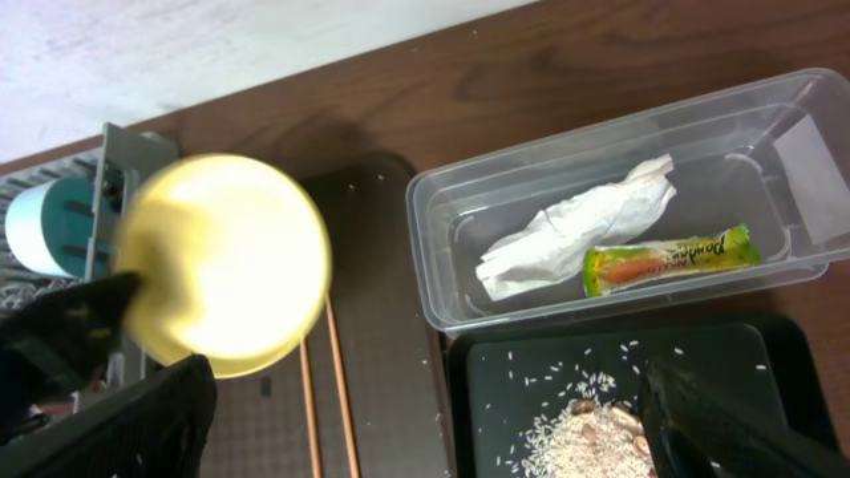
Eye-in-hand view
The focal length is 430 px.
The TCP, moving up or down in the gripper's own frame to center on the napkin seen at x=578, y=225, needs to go 8.2 cm down.
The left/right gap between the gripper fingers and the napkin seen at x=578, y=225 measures 14.2 cm right.
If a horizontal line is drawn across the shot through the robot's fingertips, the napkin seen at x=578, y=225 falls above it.
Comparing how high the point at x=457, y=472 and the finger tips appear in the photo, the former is lower.
